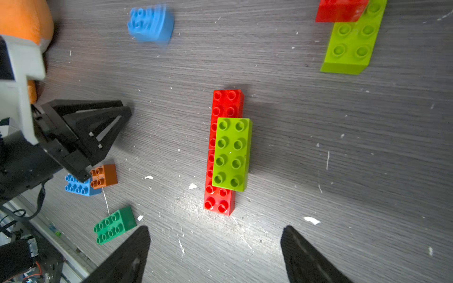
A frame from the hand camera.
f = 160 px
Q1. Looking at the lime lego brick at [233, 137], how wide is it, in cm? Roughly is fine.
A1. Around 3 cm across.

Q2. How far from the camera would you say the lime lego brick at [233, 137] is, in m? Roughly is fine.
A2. The lime lego brick at [233, 137] sits about 0.15 m away.

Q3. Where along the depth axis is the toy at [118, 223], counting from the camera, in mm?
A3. Depth: 236 mm.

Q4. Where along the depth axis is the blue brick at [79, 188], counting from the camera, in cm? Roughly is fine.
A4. It's about 27 cm away.

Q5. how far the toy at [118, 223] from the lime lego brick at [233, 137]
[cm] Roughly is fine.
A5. ~22 cm

